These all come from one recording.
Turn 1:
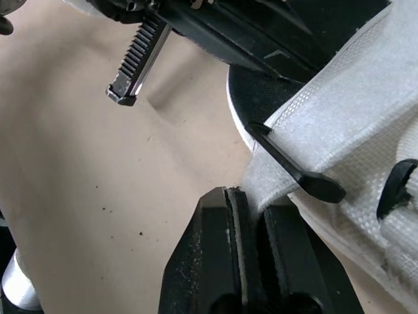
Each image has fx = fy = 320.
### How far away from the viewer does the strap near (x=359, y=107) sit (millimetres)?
approximately 70 millimeters

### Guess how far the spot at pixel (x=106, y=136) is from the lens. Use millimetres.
approximately 178 millimeters

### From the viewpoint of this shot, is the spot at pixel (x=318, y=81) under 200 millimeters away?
yes

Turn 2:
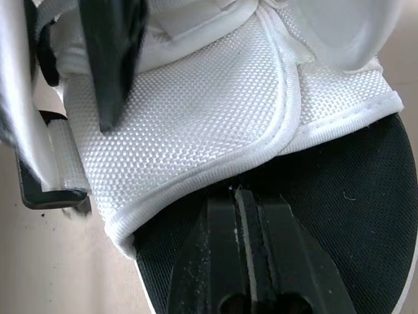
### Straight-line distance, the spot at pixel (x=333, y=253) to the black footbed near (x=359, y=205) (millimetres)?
approximately 18 millimeters

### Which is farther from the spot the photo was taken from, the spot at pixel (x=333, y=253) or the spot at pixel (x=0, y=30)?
the spot at pixel (x=333, y=253)

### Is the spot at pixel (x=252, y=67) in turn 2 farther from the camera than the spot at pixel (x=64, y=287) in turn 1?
no

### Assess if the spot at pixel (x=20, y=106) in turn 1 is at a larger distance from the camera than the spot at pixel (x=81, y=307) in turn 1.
yes

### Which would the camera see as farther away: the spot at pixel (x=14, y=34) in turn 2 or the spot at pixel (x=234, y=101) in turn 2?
the spot at pixel (x=234, y=101) in turn 2

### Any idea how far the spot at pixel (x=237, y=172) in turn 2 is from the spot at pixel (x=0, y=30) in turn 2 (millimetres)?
approximately 64 millimeters

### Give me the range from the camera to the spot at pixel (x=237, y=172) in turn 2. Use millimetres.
approximately 90 millimeters

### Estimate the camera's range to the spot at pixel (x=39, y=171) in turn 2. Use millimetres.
approximately 81 millimeters

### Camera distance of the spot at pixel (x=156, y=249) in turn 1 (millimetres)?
approximately 144 millimeters

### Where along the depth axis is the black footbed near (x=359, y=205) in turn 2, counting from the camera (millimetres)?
approximately 96 millimeters

